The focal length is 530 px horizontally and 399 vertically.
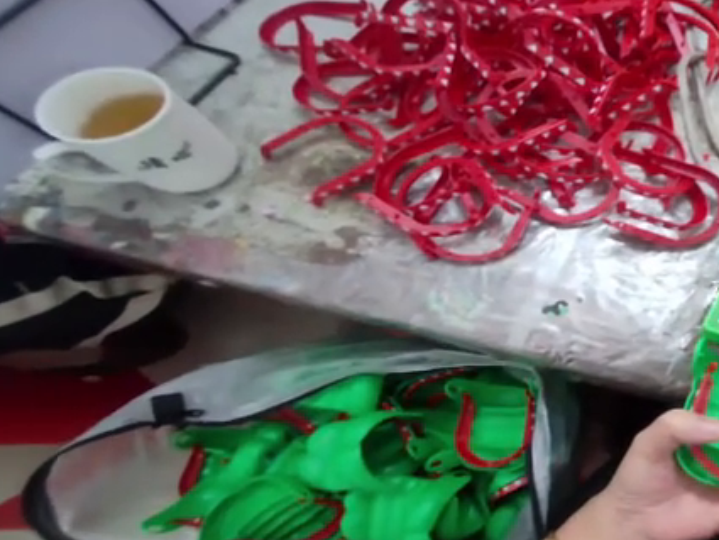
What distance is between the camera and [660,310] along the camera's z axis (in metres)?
0.305

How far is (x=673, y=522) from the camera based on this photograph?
22.7cm

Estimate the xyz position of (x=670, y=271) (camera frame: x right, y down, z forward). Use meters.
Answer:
(0.198, -0.004, 0.319)

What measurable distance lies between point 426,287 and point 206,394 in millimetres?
272

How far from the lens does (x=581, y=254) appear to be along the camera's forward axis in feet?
1.140

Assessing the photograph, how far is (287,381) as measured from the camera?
0.528 meters

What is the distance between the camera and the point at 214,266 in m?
0.442

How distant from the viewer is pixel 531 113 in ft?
1.290

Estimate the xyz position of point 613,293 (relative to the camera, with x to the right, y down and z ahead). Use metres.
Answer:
(0.157, 0.017, 0.326)

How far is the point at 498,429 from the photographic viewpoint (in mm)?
448

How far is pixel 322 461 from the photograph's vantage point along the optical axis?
1.629 feet

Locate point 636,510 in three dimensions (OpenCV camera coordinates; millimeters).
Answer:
(135, 171, 241)

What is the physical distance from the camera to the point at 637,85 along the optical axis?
350 millimetres
